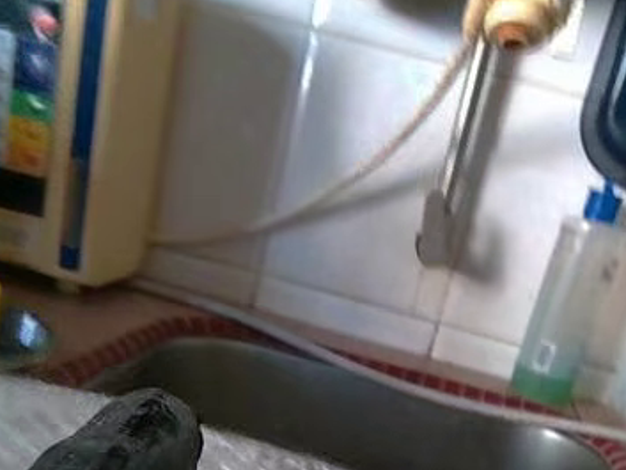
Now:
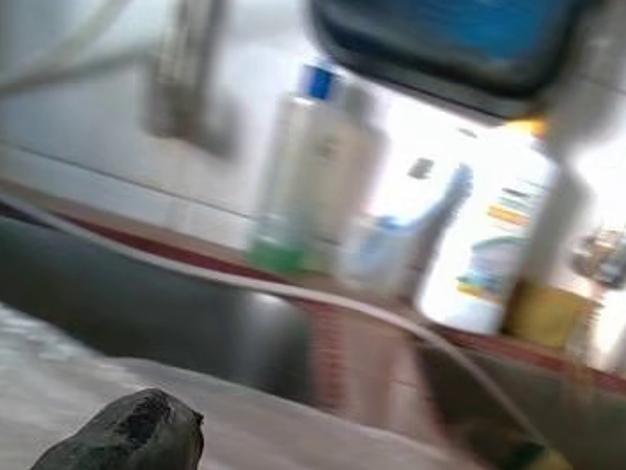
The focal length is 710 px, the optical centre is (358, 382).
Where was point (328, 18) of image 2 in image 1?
[612, 140]
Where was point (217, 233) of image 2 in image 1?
[480, 361]
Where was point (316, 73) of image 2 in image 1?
[599, 197]
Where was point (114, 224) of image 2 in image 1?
[378, 354]
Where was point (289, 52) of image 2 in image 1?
[563, 176]
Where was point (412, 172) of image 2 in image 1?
out of view
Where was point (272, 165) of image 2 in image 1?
[547, 292]
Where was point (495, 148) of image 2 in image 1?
out of view
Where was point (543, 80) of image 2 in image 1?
out of view
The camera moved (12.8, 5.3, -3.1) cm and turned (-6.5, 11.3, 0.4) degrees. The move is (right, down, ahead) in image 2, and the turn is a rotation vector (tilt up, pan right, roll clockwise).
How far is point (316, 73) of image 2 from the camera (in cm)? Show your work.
Same point in image 1: (599, 197)
Lens distortion: small
Without the rotation = (599, 197) rotated by (6.5, -11.3, -0.4) degrees = (455, 117)
Shift in x = 455 − 316 = 139 px
Pixels from centre = 455 − 358 = 97 px
Depth = (focal length × move right − pixels from centre × move ahead) ÷ shift = (710 × 12.8 − 97 × (-3.1)) ÷ 139 = (9088 − (-300.7)) ÷ 139 = 9388.7 ÷ 139 = 67.5 cm
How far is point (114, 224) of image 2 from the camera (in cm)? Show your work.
Same point in image 1: (378, 354)
Lens distortion: small
Without the rotation = (378, 354) rotated by (6.5, -11.3, -0.4) degrees = (236, 272)
Shift in x = 236 − 114 = 122 px
Pixels from centre = 236 − 358 = -122 px
Depth = (focal length × move right − pixels from centre × move ahead) ÷ shift = (710 × 12.8 − (-122) × (-3.1)) ÷ 122 = (9088 − 378.2) ÷ 122 = 8709.8 ÷ 122 = 71.4 cm
